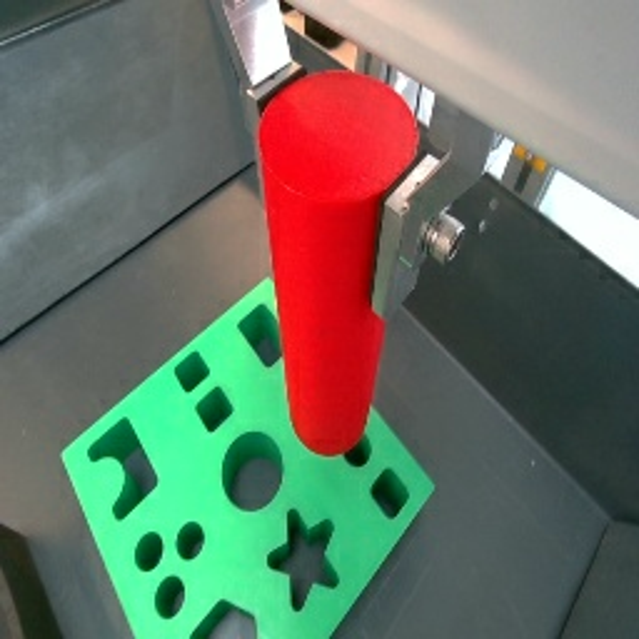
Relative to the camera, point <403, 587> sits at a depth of 33.8cm.
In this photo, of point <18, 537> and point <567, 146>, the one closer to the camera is point <567, 146>.
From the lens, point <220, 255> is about 49.0cm away.
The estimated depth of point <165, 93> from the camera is 50.7cm.
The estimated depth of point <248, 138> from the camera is 56.5cm.
